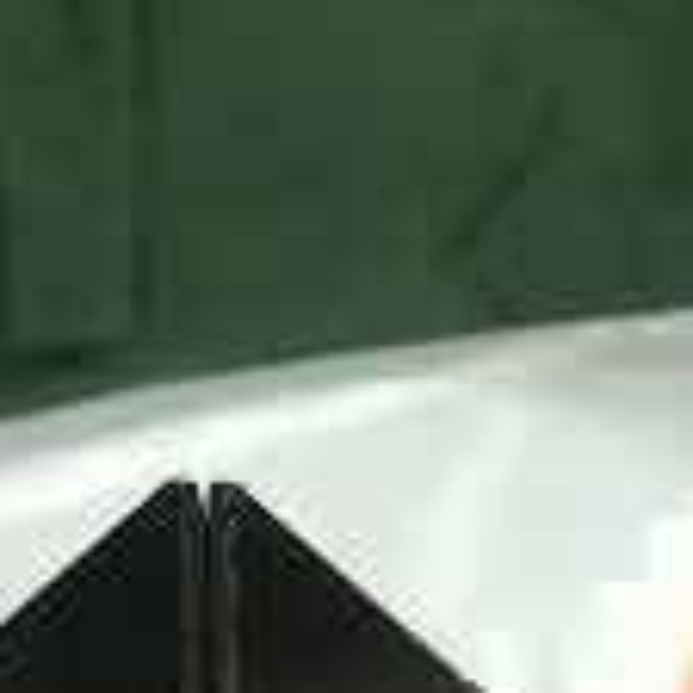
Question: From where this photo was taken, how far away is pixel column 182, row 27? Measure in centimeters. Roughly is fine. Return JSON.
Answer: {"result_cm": 30}

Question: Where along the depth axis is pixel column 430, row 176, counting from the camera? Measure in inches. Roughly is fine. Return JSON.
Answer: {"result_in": 14}

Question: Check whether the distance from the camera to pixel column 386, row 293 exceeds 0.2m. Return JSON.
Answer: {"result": true}

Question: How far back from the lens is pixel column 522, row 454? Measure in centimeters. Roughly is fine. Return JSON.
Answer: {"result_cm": 38}

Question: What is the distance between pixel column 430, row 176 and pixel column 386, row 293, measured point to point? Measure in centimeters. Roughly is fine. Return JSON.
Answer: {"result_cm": 3}

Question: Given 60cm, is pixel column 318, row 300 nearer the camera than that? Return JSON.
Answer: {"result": true}

